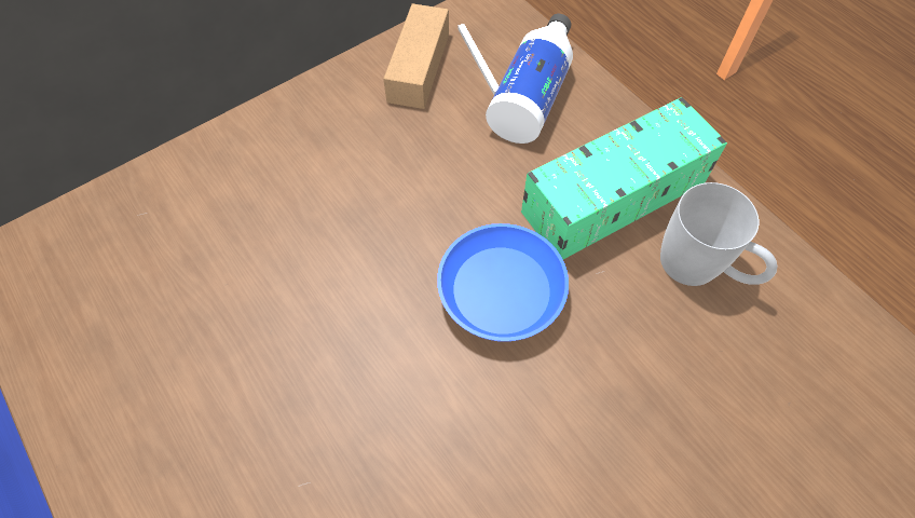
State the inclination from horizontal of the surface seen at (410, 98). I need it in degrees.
90 degrees.
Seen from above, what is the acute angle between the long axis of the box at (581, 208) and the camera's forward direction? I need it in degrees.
60 degrees.
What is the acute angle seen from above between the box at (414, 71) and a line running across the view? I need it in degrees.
77 degrees.
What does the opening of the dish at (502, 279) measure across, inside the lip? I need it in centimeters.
13 cm.
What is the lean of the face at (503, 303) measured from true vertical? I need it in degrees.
90 degrees.
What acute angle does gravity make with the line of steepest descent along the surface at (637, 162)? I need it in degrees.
90 degrees.
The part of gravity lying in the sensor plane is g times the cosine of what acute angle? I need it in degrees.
61 degrees.
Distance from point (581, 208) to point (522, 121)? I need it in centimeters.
16 cm.
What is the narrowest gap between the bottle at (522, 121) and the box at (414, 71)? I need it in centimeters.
9 cm.
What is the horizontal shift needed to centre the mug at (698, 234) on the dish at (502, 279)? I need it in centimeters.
22 cm.
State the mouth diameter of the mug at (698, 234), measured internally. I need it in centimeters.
8 cm.
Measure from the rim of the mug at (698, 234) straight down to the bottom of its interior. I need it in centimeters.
9 cm.
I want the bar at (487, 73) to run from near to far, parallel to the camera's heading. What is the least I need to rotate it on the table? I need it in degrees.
20 degrees.
